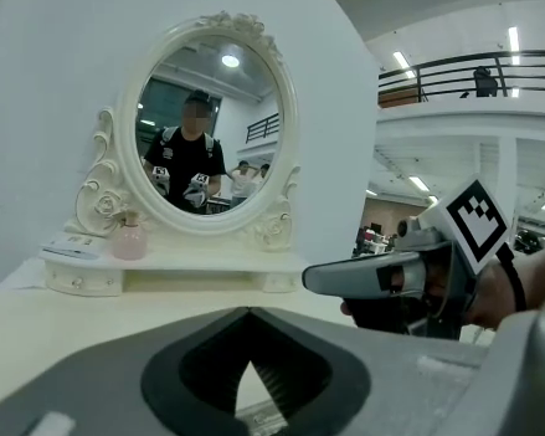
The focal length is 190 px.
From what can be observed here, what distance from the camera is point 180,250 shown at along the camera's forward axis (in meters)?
0.467

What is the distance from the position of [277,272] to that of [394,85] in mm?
3773

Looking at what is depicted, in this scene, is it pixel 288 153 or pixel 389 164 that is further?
pixel 389 164

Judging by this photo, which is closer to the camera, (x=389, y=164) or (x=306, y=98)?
(x=306, y=98)

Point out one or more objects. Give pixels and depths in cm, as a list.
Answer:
- bottle (129,236): 32.4 cm

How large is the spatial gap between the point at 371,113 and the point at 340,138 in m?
0.393

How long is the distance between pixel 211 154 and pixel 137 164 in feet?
0.694

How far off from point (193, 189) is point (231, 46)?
0.469 metres

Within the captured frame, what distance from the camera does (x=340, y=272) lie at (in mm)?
159

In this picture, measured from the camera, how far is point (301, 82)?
61.1cm

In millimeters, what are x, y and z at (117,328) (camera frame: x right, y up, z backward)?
(-271, -205, -240)

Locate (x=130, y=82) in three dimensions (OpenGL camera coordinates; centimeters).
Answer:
(-32.8, 33.0, -31.1)

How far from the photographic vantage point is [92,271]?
0.859 ft

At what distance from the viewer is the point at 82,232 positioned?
0.317 metres

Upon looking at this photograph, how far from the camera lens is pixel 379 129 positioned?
257.3 centimetres

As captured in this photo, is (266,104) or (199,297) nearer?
(199,297)

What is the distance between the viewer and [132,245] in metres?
0.326

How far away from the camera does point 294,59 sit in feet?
1.888
